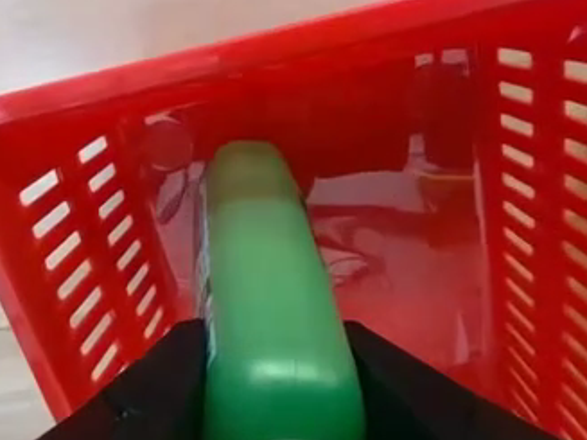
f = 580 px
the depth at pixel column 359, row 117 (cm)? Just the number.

14.4

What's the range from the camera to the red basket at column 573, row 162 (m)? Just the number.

0.114

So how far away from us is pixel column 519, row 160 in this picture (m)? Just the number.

0.136

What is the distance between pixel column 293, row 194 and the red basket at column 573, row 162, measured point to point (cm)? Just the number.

5.2

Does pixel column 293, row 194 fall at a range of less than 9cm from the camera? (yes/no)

no

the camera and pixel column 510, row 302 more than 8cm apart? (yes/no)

yes

